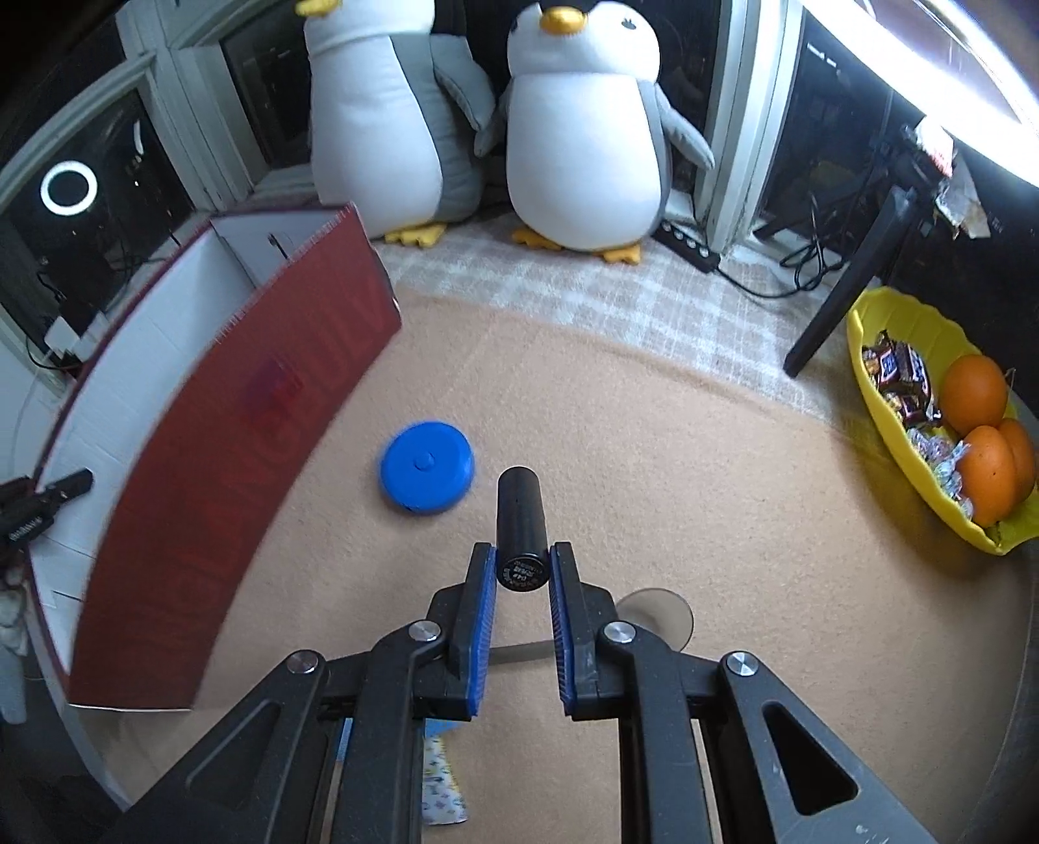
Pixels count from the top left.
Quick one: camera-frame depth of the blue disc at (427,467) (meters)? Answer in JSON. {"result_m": 0.200}
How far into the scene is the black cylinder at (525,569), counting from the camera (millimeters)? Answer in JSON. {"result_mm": 117}
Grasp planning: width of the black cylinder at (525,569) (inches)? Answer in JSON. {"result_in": 0.6}
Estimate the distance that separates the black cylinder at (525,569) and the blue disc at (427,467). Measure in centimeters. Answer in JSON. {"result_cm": 10.0}
